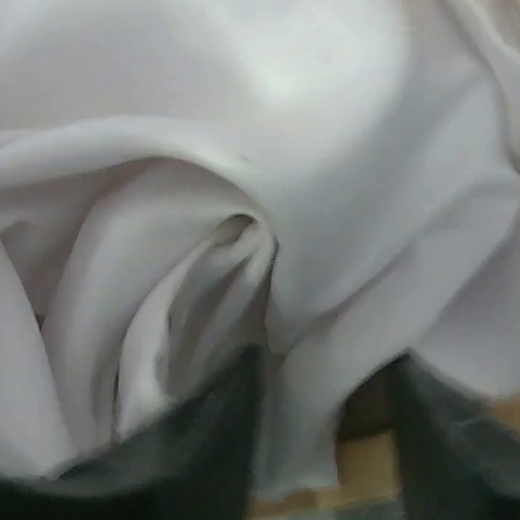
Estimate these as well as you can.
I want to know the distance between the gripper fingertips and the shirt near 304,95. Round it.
~7 cm
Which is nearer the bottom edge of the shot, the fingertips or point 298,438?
point 298,438
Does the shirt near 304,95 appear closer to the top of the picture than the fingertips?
yes
